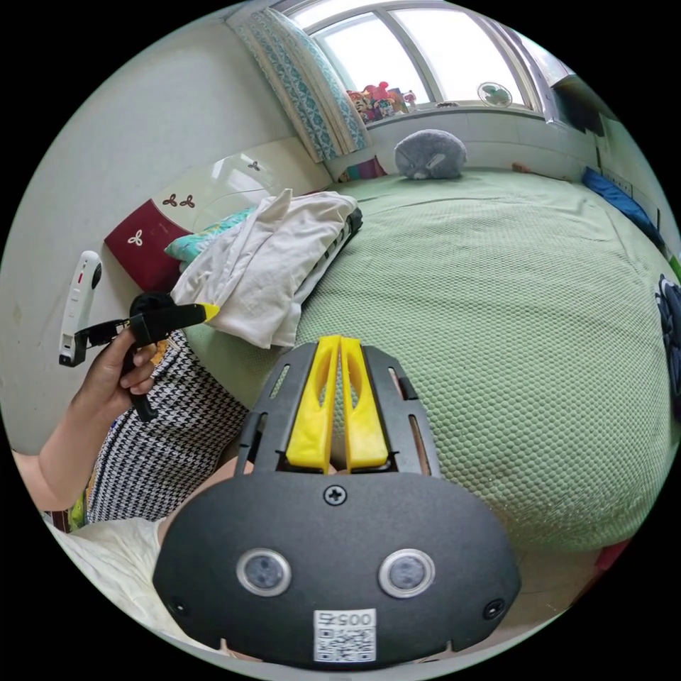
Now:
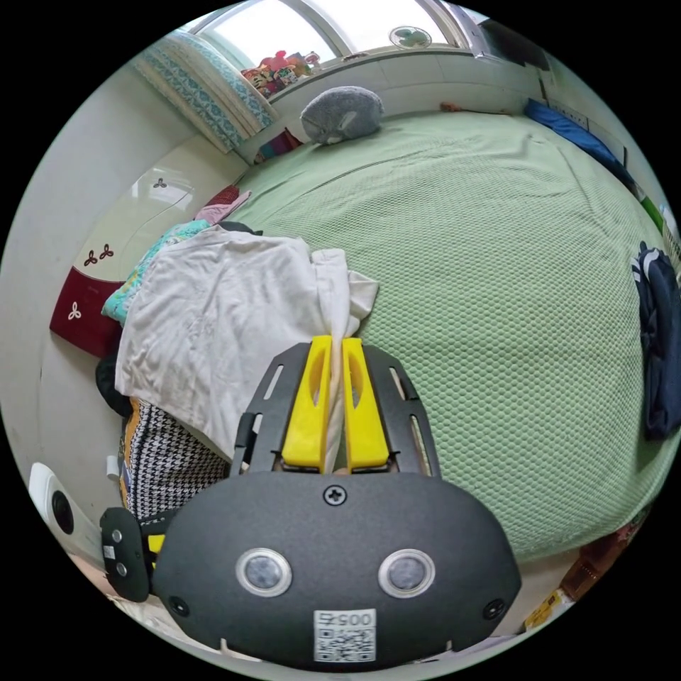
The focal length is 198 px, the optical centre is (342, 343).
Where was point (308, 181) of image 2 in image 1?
[402, 199]
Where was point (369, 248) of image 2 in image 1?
[470, 246]
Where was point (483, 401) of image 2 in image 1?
[575, 347]
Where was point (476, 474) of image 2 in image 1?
[582, 405]
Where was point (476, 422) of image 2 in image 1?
[574, 361]
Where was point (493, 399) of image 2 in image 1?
[581, 346]
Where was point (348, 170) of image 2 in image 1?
[440, 198]
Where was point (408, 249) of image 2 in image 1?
[503, 251]
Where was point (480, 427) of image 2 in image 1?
[577, 365]
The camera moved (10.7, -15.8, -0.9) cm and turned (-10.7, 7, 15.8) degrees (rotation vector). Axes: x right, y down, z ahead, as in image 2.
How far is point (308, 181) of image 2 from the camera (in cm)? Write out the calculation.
Match in image 1: (402, 199)
Lens distortion: too large to triangulate
Estimated depth: about 58.0 cm
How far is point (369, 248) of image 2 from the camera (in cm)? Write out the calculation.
Match in image 1: (470, 246)
Lens distortion: too large to triangulate
Estimated depth: about 32.0 cm
